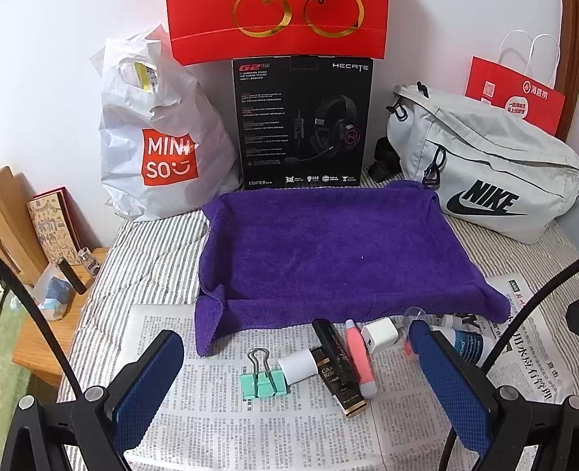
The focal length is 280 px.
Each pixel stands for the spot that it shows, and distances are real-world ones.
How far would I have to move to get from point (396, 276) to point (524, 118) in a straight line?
About 45.2 centimeters apart.
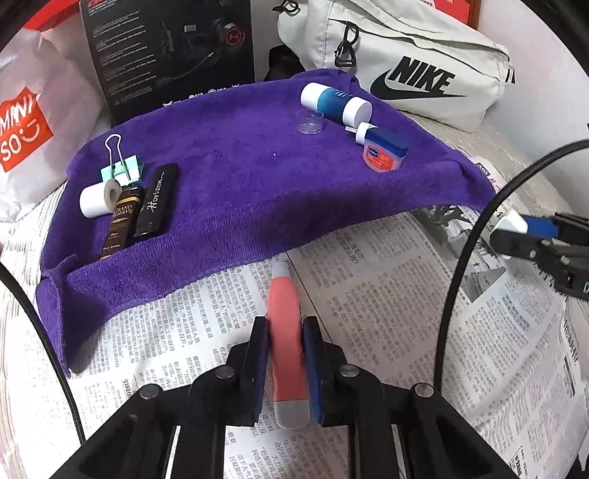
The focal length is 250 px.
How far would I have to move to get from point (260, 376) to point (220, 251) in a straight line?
About 7.1 centimeters apart.
